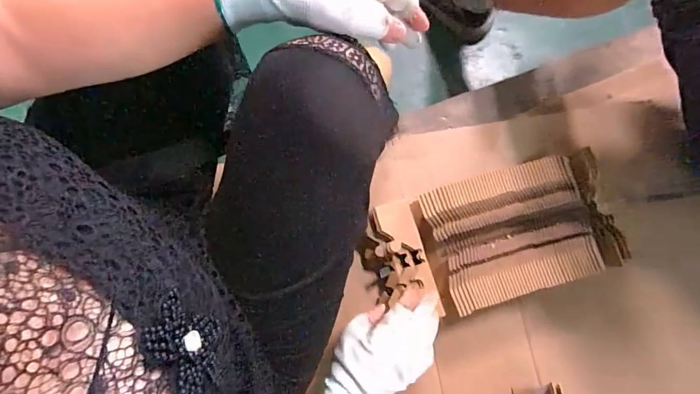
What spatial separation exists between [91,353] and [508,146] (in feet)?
1.903

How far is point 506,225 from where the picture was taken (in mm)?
547

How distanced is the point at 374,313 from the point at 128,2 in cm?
38.4

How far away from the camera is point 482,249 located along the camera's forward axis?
53.6 cm

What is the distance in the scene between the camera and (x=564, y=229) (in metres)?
0.537

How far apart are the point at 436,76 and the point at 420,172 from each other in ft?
0.926

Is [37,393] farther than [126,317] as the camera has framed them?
No

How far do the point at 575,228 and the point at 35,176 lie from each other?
0.582m

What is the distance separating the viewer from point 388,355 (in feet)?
1.407

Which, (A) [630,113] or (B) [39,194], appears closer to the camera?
(B) [39,194]

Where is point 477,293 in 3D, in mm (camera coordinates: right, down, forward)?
(160, 121, 492)

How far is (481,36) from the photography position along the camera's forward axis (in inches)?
30.58

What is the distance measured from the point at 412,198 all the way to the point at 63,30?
1.458ft

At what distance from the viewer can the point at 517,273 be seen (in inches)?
19.71

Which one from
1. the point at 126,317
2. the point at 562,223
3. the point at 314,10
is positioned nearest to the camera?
the point at 126,317

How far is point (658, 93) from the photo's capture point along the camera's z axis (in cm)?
63.6

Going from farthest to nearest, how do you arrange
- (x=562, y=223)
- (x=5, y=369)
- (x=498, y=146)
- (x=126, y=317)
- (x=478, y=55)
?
(x=478, y=55)
(x=498, y=146)
(x=562, y=223)
(x=126, y=317)
(x=5, y=369)

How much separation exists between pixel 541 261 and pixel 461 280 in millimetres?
108

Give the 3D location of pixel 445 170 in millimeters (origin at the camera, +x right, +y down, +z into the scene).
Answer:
(145, -40, 596)

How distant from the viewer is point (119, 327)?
0.185 m

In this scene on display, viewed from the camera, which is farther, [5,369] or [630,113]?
[630,113]

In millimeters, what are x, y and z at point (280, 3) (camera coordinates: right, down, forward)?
(-54, -150, 304)

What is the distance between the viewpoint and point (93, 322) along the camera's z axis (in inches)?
7.04
